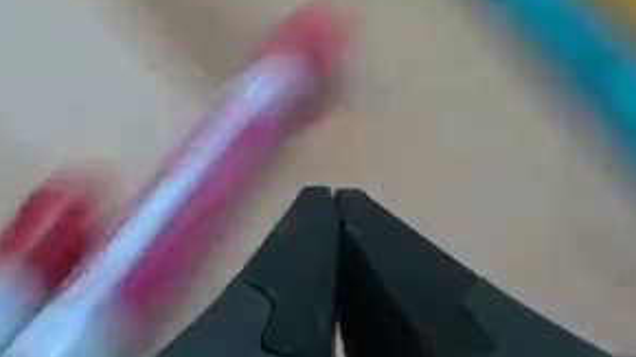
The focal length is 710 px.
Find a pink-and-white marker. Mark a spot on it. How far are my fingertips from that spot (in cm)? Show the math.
Where the fingertips would meet: pixel (332, 210), depth ≈ 10.9 cm
Pink-and-white marker: pixel (93, 325), depth ≈ 13.9 cm
Forward = object depth - fingertip depth = 13.9 - 10.9 = 3.0 cm
Right of the fingertips ≈ -4.4 cm
Down from the fingertips ≈ 2.8 cm
Distance = √(forward² + right² + down²) = √(3.0² + (-4.4)² + 2.8²) = 6.0 cm
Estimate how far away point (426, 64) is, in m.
0.21
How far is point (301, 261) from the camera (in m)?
0.08
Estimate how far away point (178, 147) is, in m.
0.19
